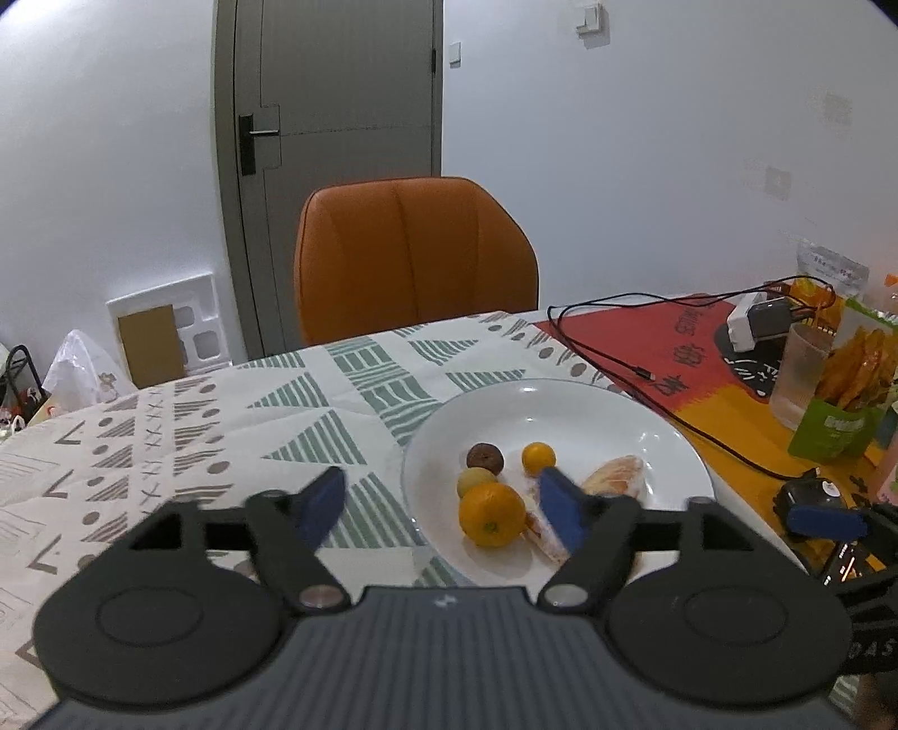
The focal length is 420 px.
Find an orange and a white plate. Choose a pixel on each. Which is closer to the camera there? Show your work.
Orange: pixel (491, 508), depth ≈ 21.8 cm
White plate: pixel (590, 427), depth ≈ 30.9 cm
Depths: 21.8 < 30.9
Closer: orange
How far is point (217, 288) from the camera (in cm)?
139.3
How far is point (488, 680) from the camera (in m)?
0.042
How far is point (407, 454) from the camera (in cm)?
25.6
